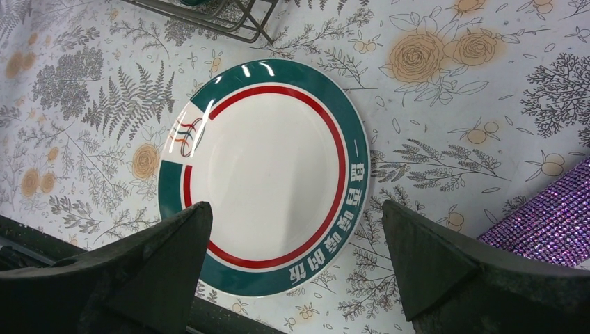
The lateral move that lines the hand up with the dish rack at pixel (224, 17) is 0.078 metres left.
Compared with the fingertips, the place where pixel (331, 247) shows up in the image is lower.
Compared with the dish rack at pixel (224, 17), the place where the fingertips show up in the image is lower.
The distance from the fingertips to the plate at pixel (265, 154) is 0.130 metres.
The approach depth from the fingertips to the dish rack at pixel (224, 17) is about 0.250 metres.
